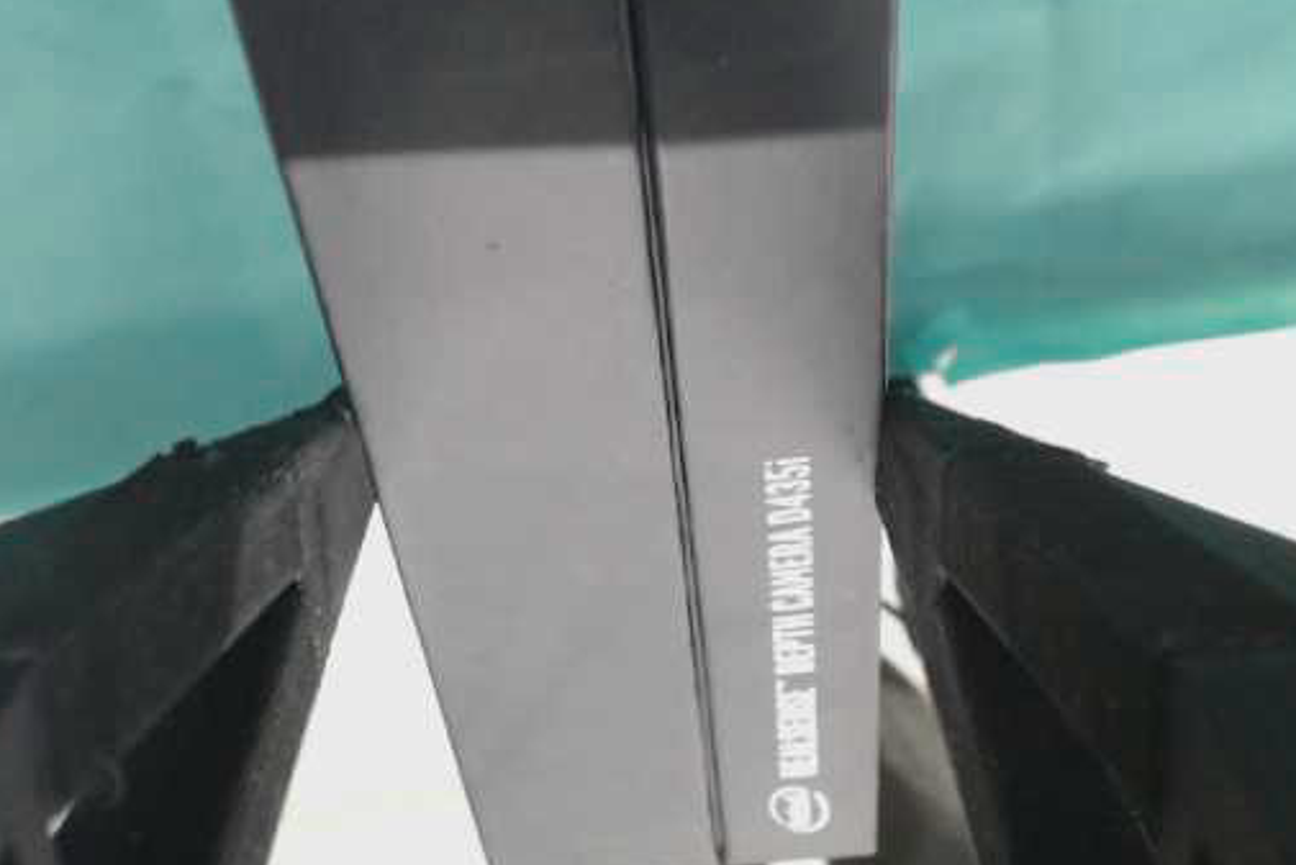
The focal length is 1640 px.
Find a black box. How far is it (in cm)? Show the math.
Position in the image: (581, 275)
Opposite edges: (327, 322), (886, 322)
Size in the image = 886 − 327 = 559 px
Actual size ≈ 5.1 cm
Distance from the camera = focal length × actual size ÷ size in the image = 1640 × 5.1 ÷ 559 = 15.0 cm
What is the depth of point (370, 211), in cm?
13.9
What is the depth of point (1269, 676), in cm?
9.1
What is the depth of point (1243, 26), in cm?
53.1
